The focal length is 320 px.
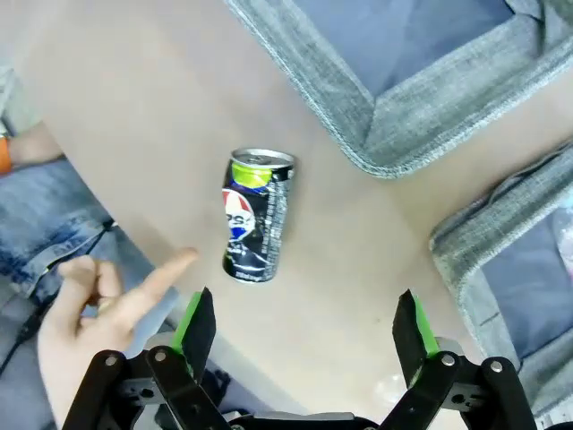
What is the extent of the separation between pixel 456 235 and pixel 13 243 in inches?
18.40

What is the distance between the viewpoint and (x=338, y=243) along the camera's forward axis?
0.989ft

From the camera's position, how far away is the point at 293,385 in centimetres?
39.7

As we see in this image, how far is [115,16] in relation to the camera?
0.24 m

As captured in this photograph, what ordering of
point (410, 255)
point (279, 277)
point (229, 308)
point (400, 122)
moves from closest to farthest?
point (400, 122) < point (410, 255) < point (279, 277) < point (229, 308)

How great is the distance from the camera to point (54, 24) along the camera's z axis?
0.807 ft

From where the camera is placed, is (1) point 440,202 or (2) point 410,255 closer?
(1) point 440,202

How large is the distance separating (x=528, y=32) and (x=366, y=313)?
1.029ft

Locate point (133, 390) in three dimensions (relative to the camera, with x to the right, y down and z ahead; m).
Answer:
(-0.051, 0.056, 0.088)

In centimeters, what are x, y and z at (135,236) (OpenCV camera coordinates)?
(-17.3, 1.9, 33.6)

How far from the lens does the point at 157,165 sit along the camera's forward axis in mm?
297

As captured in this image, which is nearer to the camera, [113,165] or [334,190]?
[334,190]

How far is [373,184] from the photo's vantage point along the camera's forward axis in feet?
0.90

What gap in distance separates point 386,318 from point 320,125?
0.694 feet

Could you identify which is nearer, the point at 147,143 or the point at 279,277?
the point at 147,143

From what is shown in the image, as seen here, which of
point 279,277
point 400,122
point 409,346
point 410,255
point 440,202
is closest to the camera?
point 409,346

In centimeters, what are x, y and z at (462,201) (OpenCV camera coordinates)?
(15.6, -1.7, 26.5)

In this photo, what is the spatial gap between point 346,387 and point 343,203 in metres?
0.26

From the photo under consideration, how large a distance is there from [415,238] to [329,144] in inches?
4.65

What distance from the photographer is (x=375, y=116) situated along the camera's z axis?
0.24 m

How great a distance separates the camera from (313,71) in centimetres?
23.6

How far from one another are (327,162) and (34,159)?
41.8 cm

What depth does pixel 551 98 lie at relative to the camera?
0.21 meters
